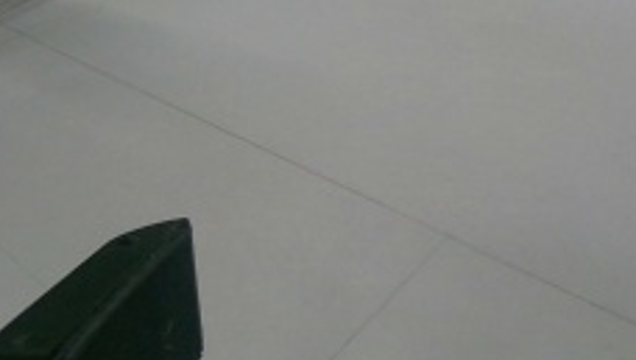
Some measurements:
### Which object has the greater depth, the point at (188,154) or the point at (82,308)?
the point at (188,154)

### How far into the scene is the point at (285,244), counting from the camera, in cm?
about 20.8 centimetres

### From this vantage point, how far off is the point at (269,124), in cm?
about 26.2 centimetres

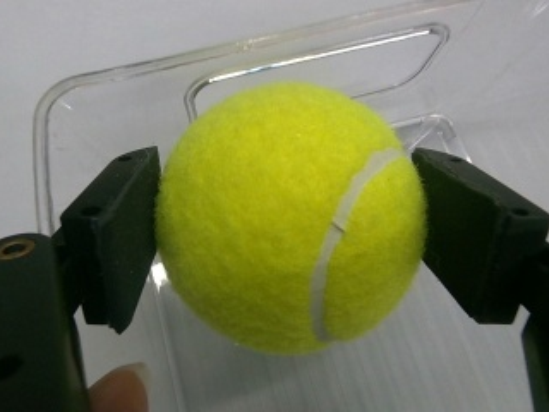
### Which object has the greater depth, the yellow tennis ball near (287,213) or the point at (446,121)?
the point at (446,121)

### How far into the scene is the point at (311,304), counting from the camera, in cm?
about 8.2 centimetres

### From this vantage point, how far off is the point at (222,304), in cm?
about 8.6 centimetres

